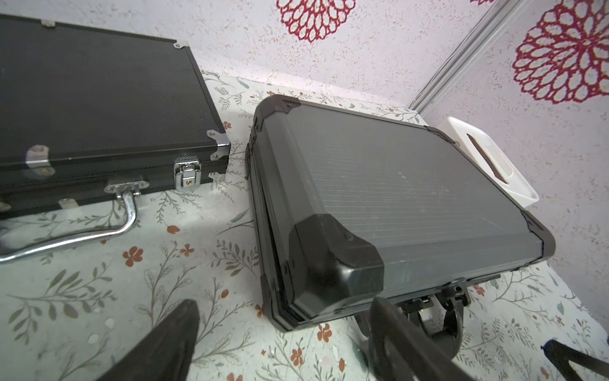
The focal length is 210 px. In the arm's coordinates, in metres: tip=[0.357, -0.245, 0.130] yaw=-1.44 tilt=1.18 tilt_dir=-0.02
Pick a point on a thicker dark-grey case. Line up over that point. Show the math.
Thicker dark-grey case: at (395, 185)
Where the gripper would land: (242, 340)
Error right in the picture ≈ 0.113 m
Error up in the picture ≈ 0.111 m
Picture right, in the arm's axes = (cos(yaw), sin(yaw)) = (cos(-1.44), sin(-1.44)) = (0.130, -0.991)
Picture up, in the arm's axes = (-sin(yaw), cos(yaw)) = (0.991, 0.130)
Move = error right × picture right + error up × picture up = 0.113 × (0.130, -0.991) + 0.111 × (0.991, 0.130) = (0.125, -0.098) m
New position = tip + move = (0.357, -0.245) + (0.125, -0.098) = (0.482, -0.343) m
Length of the move = √(0.125² + (-0.098)²) = 0.159 m
Lined up to begin with (within 0.02 m)? 0.159 ≥ 0.02, so no
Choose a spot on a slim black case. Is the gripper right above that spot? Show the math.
Slim black case: at (98, 98)
Where the gripper would land: (242, 340)
Error right in the picture ≈ -0.173 m
Error up in the picture ≈ 0.171 m
Picture right, in the arm's axes = (cos(yaw), sin(yaw)) = (cos(-1.44), sin(-1.44)) = (0.130, -0.991)
Picture up, in the arm's axes = (-sin(yaw), cos(yaw)) = (0.991, 0.130)
Move = error right × picture right + error up × picture up = -0.173 × (0.130, -0.991) + 0.171 × (0.991, 0.130) = (0.147, 0.194) m
New position = tip + move = (0.357, -0.245) + (0.147, 0.194) = (0.504, -0.051) m
Length of the move = √(0.147² + 0.194²) = 0.243 m
Lined up (within 0.02 m)? 0.243 ≥ 0.02, so no
